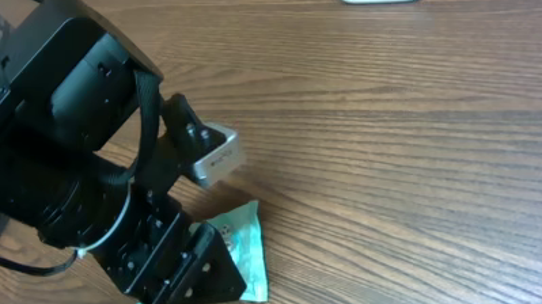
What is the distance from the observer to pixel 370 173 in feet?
1.246

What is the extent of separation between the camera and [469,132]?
0.362m

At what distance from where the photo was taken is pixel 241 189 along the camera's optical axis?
42.6 centimetres

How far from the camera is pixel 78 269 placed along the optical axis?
0.468 m

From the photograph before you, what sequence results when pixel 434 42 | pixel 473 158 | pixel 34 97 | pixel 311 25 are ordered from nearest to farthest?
1. pixel 34 97
2. pixel 473 158
3. pixel 434 42
4. pixel 311 25

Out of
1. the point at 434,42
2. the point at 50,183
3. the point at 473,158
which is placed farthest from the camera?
the point at 434,42

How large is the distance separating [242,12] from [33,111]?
1.214ft

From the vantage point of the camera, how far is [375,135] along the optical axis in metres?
0.394

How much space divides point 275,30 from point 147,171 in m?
0.279

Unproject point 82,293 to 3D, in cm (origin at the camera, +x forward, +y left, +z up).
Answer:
(45.0, 20.4, -15.3)

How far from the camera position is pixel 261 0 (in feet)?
1.767

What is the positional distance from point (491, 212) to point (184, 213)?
0.220m

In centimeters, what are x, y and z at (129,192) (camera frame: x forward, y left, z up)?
(27.9, 9.2, -2.6)

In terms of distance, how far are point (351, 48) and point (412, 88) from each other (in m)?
0.081

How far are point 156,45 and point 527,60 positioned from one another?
42.3cm

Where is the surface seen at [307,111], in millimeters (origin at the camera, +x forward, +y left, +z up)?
(435, -34, 38)

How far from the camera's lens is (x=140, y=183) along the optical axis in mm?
287

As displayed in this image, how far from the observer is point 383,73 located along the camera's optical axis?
1.379ft

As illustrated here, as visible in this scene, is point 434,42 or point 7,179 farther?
point 434,42

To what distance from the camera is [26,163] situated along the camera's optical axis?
0.760ft

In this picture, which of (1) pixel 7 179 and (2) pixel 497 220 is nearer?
(1) pixel 7 179

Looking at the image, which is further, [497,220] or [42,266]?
[42,266]

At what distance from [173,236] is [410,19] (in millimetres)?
306
